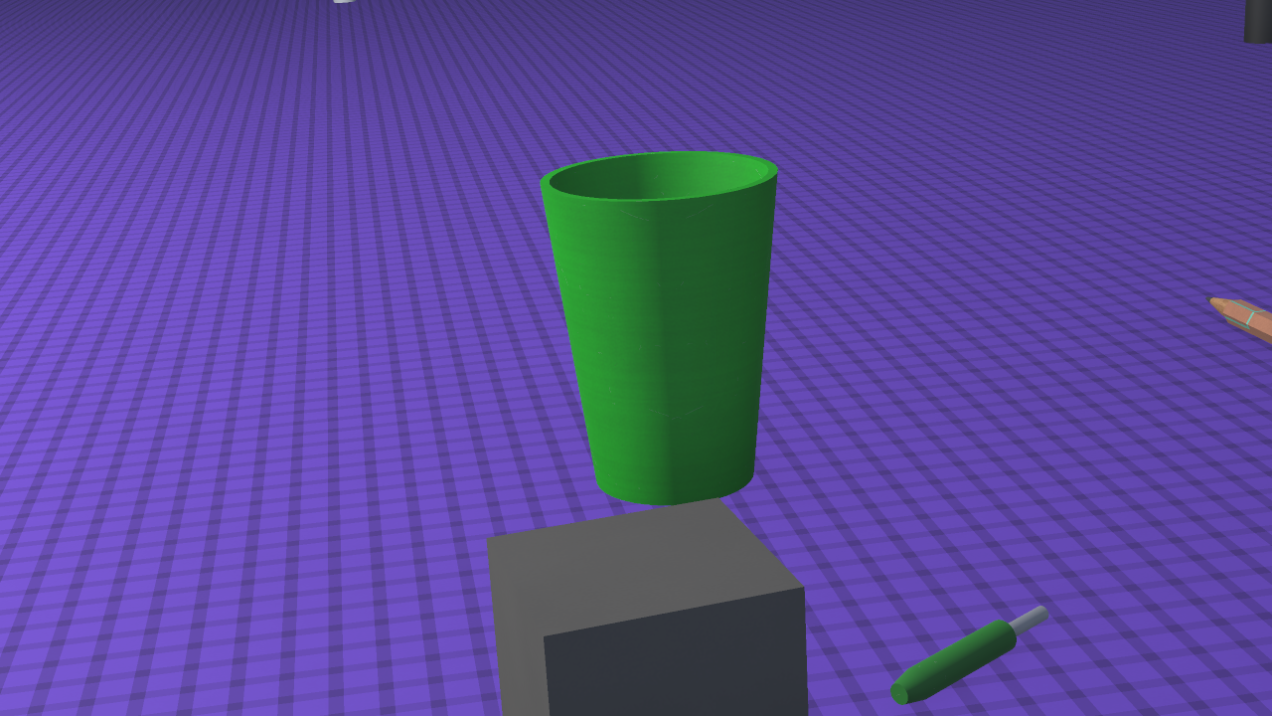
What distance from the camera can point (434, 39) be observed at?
176.9 centimetres

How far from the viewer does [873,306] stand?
2.498 ft

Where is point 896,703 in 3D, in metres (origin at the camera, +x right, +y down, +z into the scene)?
(0.065, 0.086, 0.430)

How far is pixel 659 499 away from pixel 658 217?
0.10m

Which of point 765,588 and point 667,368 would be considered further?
point 667,368

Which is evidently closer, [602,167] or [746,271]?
[746,271]

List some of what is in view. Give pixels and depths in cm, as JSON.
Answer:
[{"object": "cup", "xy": [666, 314], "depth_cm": 53.2}]

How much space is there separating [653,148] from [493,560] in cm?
76.2

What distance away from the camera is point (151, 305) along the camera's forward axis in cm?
83.4

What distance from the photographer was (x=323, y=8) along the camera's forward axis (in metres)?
2.13

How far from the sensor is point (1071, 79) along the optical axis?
1.31 m

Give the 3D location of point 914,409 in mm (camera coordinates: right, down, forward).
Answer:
(102, 19, 633)

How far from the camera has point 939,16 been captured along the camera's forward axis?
1.71m

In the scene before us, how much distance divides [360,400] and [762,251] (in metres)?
0.21

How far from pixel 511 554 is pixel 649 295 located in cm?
15.1

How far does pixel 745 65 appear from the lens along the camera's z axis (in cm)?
147.2

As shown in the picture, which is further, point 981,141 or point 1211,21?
point 1211,21

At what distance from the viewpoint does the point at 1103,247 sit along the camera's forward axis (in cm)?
83.5
